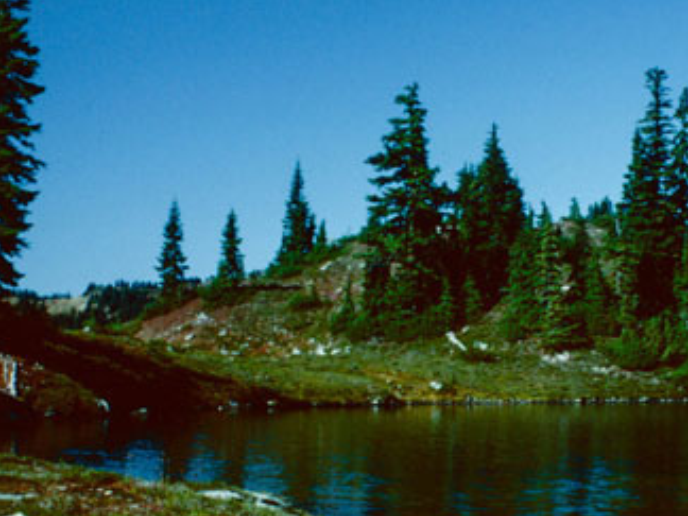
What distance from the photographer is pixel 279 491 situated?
41351mm

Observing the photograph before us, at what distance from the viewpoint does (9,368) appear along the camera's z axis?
211 feet

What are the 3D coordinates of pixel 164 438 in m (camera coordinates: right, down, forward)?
(-10.84, 11.56, 59.90)

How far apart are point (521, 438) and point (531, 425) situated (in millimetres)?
9159

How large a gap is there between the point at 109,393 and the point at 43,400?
7768 mm

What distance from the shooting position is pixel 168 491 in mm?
27200

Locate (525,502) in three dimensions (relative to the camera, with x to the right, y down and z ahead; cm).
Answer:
(801, 1084, 3887)

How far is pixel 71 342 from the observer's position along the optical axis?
79859mm

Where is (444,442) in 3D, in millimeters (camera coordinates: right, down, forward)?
(6845, 12473, 60271)

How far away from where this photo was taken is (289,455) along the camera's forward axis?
53.3 m

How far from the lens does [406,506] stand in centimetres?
3795

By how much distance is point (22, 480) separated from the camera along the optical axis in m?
26.0

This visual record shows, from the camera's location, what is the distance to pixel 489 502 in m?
39.2

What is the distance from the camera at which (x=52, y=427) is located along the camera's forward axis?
201 feet

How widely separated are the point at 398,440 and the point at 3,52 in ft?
134
